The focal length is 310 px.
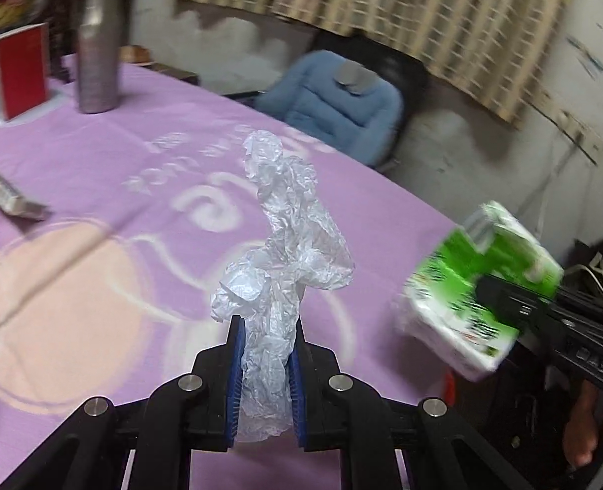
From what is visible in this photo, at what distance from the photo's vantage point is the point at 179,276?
212mm

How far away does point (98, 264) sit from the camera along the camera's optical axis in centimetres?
19.3

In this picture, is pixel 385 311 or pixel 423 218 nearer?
pixel 385 311

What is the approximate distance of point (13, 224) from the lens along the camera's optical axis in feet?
0.598

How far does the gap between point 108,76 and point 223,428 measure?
1.482 feet

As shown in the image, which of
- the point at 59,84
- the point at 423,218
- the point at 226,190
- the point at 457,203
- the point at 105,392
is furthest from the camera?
the point at 457,203

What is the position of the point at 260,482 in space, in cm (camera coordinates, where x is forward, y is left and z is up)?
(13.2, 1.9, -13.1)

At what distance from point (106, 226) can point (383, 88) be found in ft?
2.496

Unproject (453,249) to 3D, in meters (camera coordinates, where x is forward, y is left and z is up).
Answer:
(0.175, -0.095, -0.003)

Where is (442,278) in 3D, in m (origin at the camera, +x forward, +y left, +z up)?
(0.173, -0.086, -0.020)

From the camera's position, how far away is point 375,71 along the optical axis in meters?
0.762

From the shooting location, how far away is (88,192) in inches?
9.28

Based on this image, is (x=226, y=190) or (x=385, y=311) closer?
(x=385, y=311)

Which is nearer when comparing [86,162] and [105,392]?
[105,392]

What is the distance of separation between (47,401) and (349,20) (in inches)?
40.54

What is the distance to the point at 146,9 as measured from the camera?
1134mm

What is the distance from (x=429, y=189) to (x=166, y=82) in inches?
37.87

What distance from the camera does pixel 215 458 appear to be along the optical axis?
0.135 metres

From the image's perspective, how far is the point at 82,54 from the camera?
27.3 centimetres

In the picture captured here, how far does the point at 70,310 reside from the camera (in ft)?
0.531

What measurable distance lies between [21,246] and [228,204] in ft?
0.638

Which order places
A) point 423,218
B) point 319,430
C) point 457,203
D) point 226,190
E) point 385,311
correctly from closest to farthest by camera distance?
point 319,430
point 385,311
point 226,190
point 423,218
point 457,203
